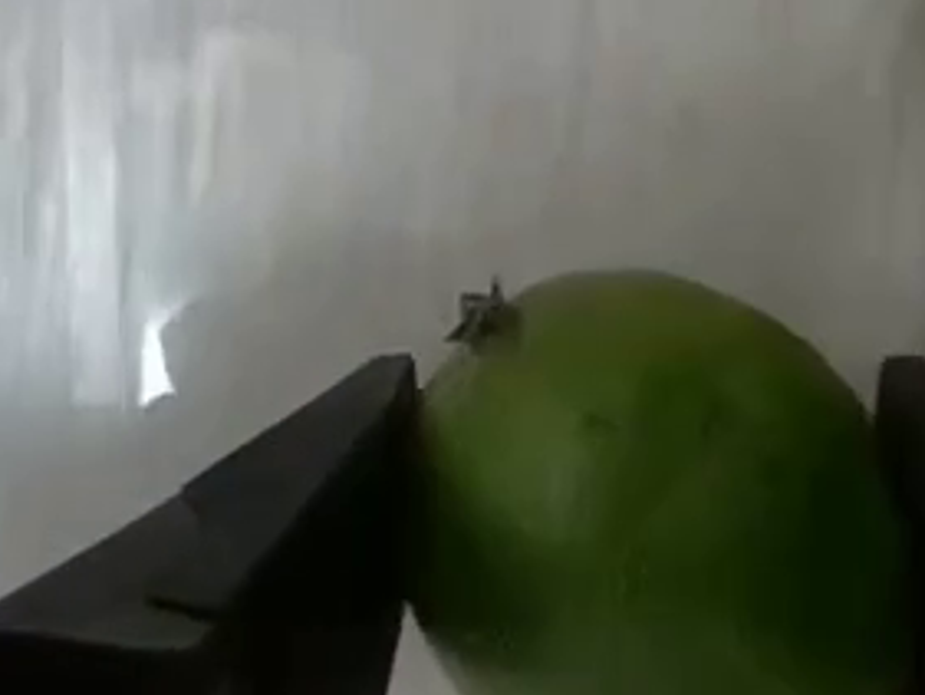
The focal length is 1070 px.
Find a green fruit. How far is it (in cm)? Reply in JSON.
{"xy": [656, 535], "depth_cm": 8.4}
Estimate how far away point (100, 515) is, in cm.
11.7
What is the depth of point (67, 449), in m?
0.12
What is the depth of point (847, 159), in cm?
13.5
